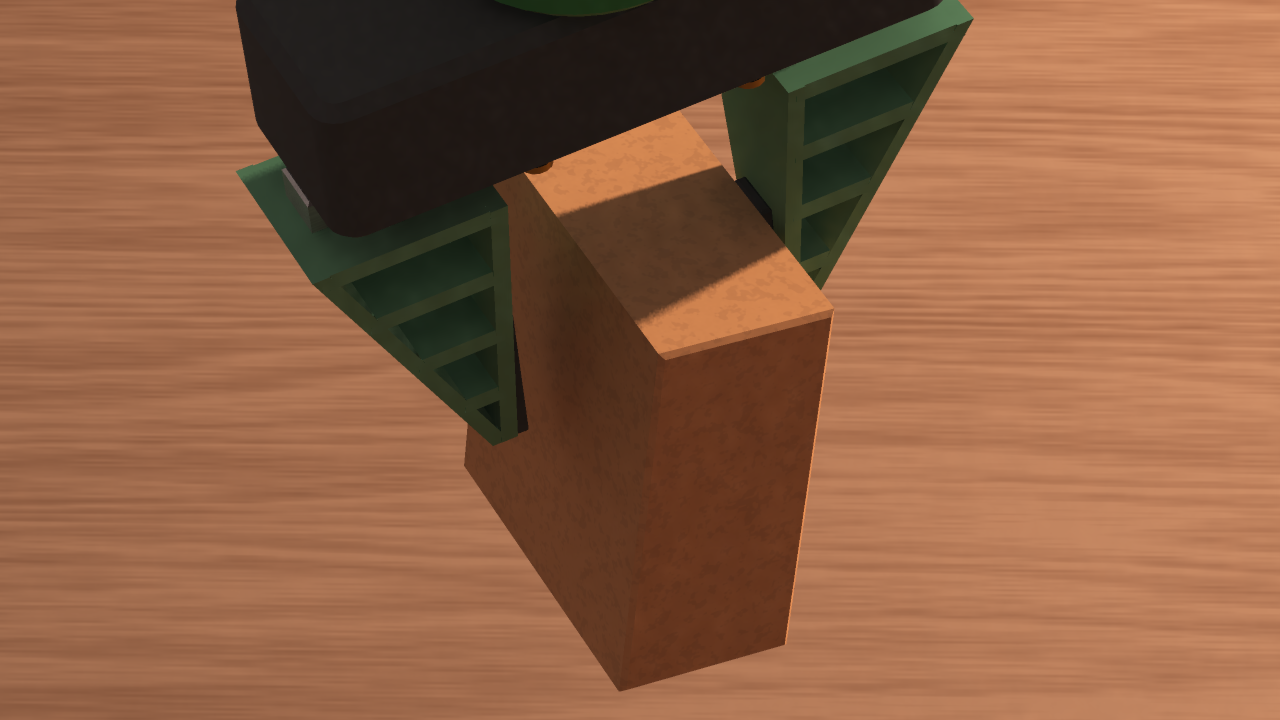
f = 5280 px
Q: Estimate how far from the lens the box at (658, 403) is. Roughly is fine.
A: Seen from the camera, the box at (658, 403) lies at a depth of 768 mm.
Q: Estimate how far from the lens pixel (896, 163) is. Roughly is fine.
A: Seen from the camera, pixel (896, 163) lies at a depth of 1048 mm.
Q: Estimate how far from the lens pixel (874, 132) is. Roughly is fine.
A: Seen from the camera, pixel (874, 132) lies at a depth of 787 mm.
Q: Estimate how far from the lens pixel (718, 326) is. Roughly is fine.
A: Seen from the camera, pixel (718, 326) lies at a depth of 768 mm.
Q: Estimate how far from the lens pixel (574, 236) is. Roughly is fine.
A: Seen from the camera, pixel (574, 236) lies at a depth of 781 mm.
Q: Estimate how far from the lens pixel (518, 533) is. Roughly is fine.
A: Seen from the camera, pixel (518, 533) lies at a depth of 828 mm.
